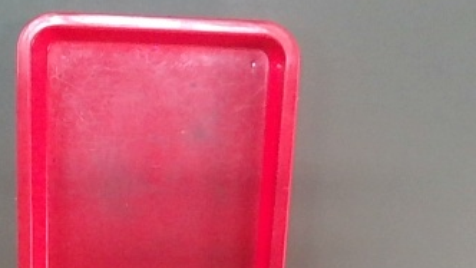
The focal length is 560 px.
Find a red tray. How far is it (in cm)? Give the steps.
Position in the image: (155, 121)
Edge pixels: (17, 180), (288, 187)
Size in pixels = sqrt((288 - 17)^2 + (187 - 180)^2) = 271 px
Physical size ≈ 26.4 cm
Depth = focal length * physical size / size in pixels = 560 * 26.4 / 271 = 54.6 cm
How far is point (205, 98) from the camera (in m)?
0.553
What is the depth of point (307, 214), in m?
0.575
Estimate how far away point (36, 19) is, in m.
0.510
